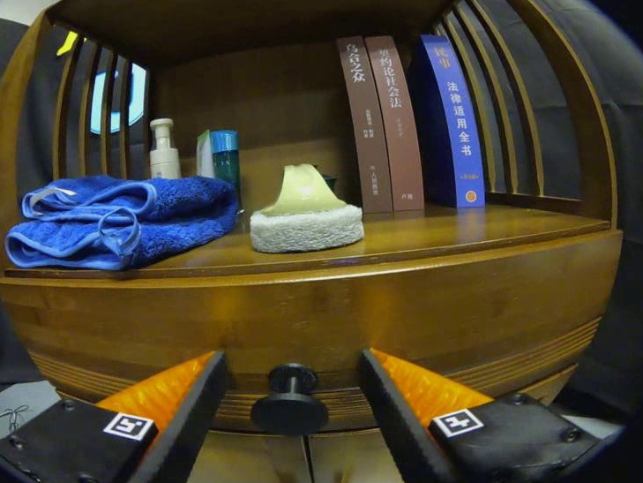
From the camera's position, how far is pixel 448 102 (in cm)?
28.1

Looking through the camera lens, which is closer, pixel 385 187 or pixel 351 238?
pixel 351 238

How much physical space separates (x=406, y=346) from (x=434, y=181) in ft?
0.984

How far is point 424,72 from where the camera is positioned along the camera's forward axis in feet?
0.988

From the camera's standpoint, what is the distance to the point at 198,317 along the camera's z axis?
0.132 m

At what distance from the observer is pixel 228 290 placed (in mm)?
129

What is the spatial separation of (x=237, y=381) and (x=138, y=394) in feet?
0.222

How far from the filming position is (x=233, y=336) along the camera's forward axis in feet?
0.441

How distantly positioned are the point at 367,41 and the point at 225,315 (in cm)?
38.3

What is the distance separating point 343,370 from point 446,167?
11.55 inches

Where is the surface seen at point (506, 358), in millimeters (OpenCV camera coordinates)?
(125, 88, 147)

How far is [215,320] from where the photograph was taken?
13.2 cm

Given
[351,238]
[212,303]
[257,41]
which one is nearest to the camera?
[212,303]

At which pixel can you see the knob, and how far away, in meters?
(290, 402), 0.105 meters

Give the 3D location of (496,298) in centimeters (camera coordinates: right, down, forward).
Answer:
(9.8, 3.6, 13.7)

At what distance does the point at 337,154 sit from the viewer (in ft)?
1.530

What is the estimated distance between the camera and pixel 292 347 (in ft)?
0.450

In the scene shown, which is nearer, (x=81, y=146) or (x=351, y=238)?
(x=351, y=238)
